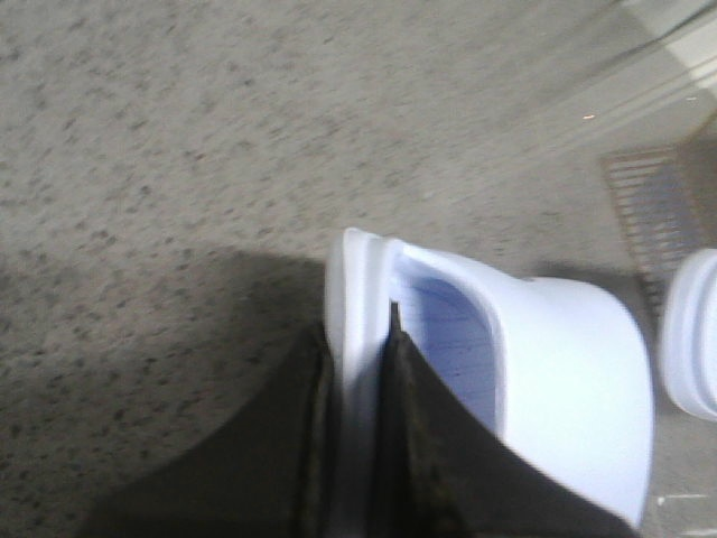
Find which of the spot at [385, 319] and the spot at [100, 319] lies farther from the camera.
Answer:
The spot at [100, 319].
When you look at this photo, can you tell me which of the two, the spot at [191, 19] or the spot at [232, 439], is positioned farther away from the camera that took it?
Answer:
The spot at [191, 19].
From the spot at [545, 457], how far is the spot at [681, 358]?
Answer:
0.159 m.
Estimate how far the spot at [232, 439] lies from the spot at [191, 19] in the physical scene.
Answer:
0.186 m.
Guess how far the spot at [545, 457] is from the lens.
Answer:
0.155 m.
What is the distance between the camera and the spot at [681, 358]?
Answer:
0.272 m.
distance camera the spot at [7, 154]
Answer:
0.152 m.
